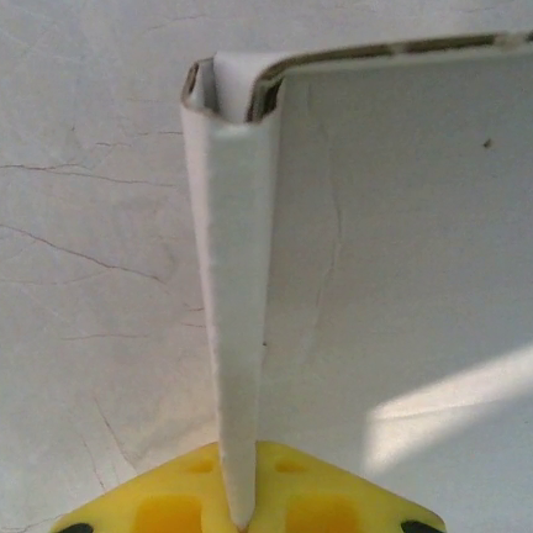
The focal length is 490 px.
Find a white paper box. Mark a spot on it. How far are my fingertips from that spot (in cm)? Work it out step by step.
Where the fingertips would meet: pixel (245, 471), depth ≈ 9.3 cm
White paper box: pixel (438, 193), depth ≈ 13.5 cm
Forward = object depth - fingertip depth = 13.5 - 9.3 = 4.2 cm
Right of the fingertips ≈ 5.4 cm
Down from the fingertips ≈ -6.2 cm
Straight-line distance = √(forward² + right² + down²) = √(4.2² + 5.4² + (-6.2)²) = 9.2 cm
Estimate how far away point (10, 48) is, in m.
0.138
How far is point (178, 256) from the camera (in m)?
0.138
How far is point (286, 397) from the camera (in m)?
0.134
